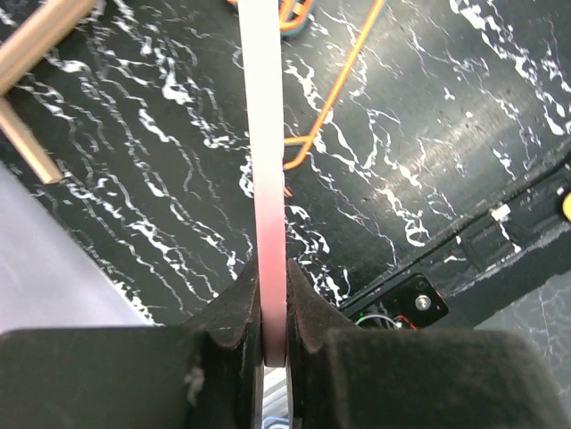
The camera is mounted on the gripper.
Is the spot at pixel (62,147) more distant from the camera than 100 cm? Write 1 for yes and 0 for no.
0
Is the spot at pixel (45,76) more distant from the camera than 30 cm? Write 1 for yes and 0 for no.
1
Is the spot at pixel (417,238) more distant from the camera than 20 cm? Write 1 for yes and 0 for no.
1
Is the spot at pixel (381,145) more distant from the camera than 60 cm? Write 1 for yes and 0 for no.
0
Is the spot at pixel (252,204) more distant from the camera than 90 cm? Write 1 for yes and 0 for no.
0
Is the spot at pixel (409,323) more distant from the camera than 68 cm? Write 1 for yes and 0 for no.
0
